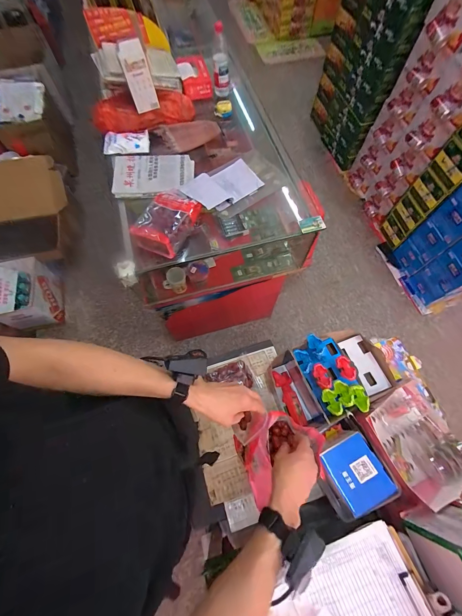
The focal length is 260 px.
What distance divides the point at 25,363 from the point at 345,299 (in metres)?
1.644

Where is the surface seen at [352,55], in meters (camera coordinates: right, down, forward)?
(0.758, -1.567, 1.613)

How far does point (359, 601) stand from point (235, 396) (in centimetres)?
41.2

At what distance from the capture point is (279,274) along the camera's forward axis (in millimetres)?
1135

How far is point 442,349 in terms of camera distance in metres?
1.523

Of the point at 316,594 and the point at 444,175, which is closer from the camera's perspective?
the point at 316,594

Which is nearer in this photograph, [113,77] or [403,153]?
[113,77]

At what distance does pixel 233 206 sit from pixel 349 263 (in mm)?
1140

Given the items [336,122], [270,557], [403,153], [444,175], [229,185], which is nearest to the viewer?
[270,557]

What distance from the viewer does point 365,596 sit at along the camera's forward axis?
45.7cm

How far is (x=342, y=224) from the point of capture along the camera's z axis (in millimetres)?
1882

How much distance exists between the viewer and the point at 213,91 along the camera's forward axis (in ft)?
3.804

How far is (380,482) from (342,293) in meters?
1.287

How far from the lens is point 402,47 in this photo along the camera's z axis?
1365 mm

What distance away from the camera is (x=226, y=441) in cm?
74.9

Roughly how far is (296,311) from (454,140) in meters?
1.125

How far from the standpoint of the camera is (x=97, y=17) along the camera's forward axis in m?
1.027

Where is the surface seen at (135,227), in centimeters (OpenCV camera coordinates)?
(-29.7, -25.1, 81.0)

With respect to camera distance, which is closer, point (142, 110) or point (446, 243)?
point (142, 110)

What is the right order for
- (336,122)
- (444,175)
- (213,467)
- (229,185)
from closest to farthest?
(213,467)
(229,185)
(444,175)
(336,122)

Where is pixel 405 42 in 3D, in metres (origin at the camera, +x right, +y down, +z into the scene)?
(0.906, -1.378, 1.349)

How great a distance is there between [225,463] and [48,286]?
137.7 centimetres

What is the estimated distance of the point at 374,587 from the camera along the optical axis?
0.460 metres
